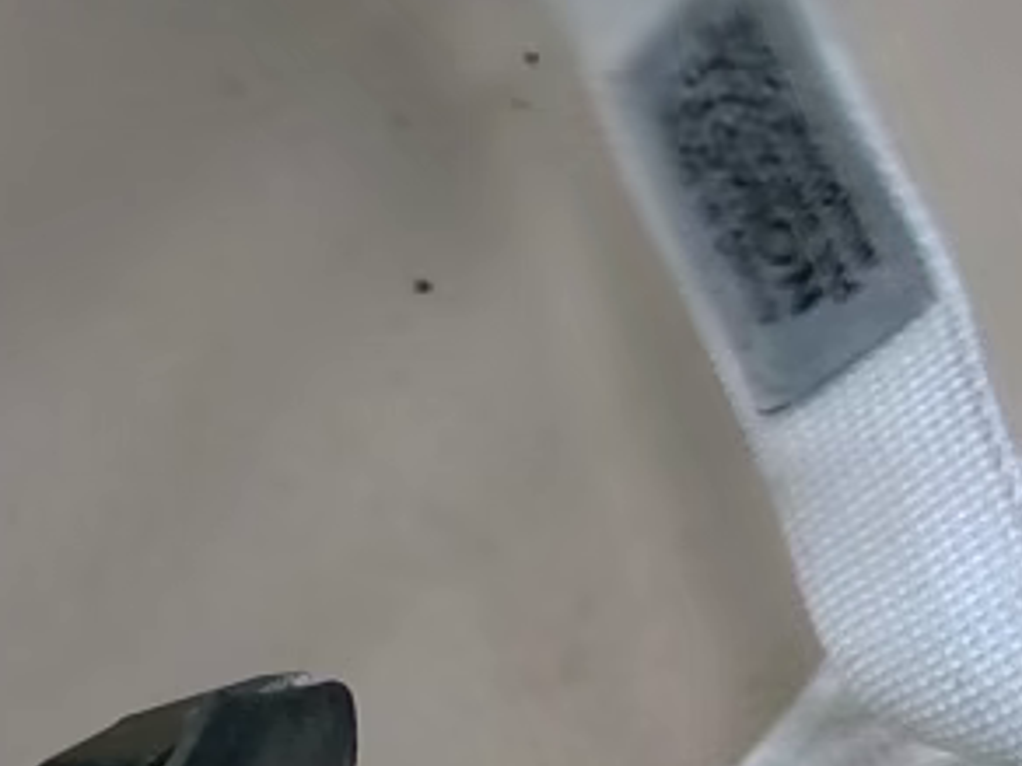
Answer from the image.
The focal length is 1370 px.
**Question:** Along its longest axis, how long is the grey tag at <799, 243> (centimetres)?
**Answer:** 3.9

